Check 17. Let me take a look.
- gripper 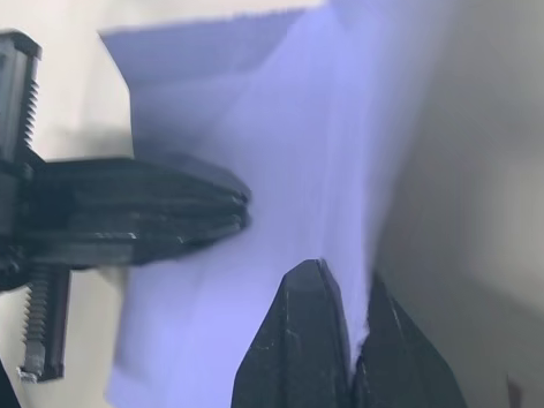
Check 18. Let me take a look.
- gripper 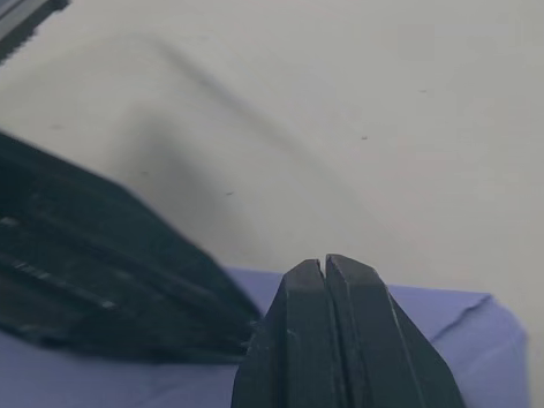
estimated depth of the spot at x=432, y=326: 3.7 inches
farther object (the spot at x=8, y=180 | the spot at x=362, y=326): the spot at x=8, y=180
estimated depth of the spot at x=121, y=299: 3.4 inches
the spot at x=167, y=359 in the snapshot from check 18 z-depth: 3.6 inches
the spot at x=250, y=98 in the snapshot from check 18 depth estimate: 6.1 inches
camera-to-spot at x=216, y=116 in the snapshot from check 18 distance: 5.9 inches
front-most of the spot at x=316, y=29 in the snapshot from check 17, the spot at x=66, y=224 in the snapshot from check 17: the spot at x=316, y=29 in the snapshot from check 17
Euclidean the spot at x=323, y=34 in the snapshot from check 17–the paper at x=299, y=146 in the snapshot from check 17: 1.1 inches
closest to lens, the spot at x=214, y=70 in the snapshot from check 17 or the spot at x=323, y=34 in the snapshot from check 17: the spot at x=323, y=34 in the snapshot from check 17
